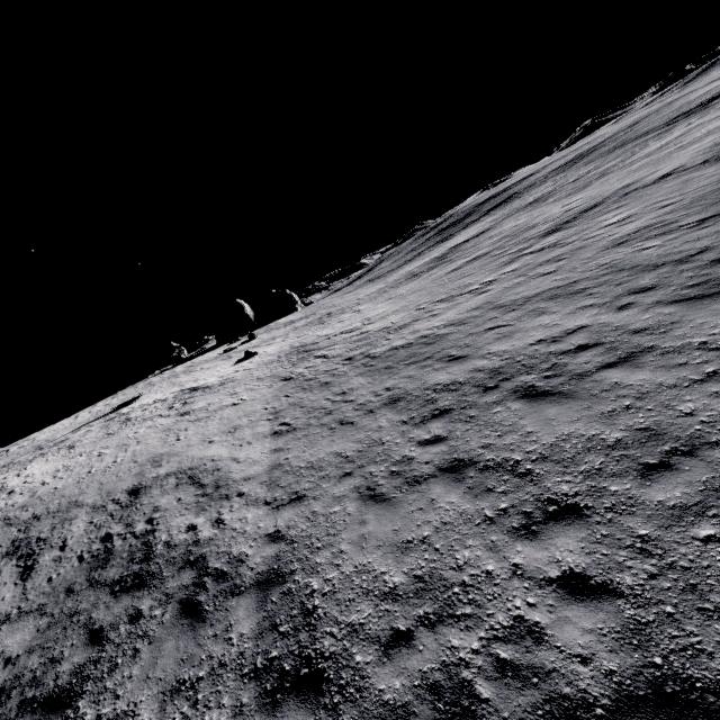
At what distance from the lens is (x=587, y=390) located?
23.0ft

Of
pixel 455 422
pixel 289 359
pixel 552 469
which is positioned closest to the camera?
pixel 552 469

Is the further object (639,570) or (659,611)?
(639,570)

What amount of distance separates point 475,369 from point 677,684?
7509 millimetres

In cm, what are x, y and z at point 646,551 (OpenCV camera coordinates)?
(328, 220, 412)

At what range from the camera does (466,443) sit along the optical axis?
7453 mm

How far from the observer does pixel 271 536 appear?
791 centimetres

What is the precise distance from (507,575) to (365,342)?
1551cm

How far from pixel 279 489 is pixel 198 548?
7.31 feet

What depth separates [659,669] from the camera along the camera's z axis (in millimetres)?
3268

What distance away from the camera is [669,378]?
245 inches

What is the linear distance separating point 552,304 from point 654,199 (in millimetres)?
10112

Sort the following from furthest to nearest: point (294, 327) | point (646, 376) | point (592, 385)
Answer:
point (294, 327) → point (592, 385) → point (646, 376)

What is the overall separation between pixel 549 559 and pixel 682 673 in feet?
4.90

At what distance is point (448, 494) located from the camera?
255 inches

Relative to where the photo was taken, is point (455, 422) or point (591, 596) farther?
point (455, 422)

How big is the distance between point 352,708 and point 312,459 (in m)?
6.11

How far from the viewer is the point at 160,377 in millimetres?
48781

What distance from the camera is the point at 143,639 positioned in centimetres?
682

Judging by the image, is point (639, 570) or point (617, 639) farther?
point (639, 570)

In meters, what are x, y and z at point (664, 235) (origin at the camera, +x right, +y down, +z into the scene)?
(10.08, -4.12, 11.93)

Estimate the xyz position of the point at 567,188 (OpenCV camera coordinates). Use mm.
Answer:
(20666, -17082, 35844)

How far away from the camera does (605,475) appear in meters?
5.21
